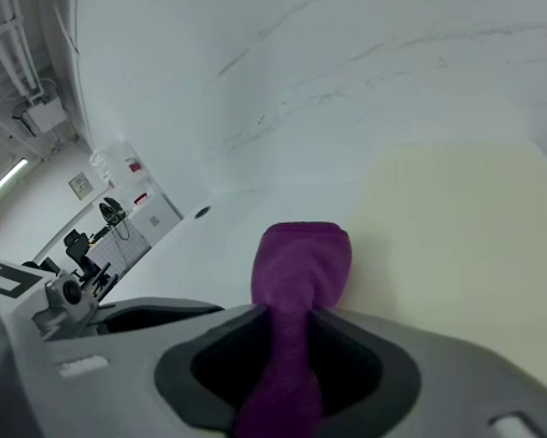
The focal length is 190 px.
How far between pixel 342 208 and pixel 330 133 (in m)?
0.137

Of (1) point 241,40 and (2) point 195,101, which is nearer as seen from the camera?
(1) point 241,40

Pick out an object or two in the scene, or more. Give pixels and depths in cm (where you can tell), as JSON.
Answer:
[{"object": "purple fabric cloth", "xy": [301, 261], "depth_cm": 12.0}, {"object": "pale yellow flat board", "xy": [481, 274]}]

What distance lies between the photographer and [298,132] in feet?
1.134

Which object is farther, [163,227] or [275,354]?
[163,227]

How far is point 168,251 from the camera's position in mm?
527

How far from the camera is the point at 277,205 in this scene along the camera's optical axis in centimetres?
43.2

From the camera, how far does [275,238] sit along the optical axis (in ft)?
0.452

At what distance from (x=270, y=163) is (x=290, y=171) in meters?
0.058

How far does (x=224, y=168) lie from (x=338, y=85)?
16.95 inches

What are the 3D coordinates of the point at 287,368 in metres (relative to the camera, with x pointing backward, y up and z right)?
(-0.096, -0.090, 0.007)

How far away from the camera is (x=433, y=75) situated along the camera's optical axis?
156mm

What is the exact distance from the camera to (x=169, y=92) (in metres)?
0.486

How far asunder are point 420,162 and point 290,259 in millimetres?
266

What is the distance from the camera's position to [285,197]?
1.454 feet

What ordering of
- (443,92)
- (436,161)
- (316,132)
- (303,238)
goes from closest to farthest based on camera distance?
1. (303,238)
2. (443,92)
3. (436,161)
4. (316,132)

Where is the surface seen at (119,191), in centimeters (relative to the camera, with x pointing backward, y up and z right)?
(-111.5, 18.8, -107.7)

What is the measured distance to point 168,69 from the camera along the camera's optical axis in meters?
0.418
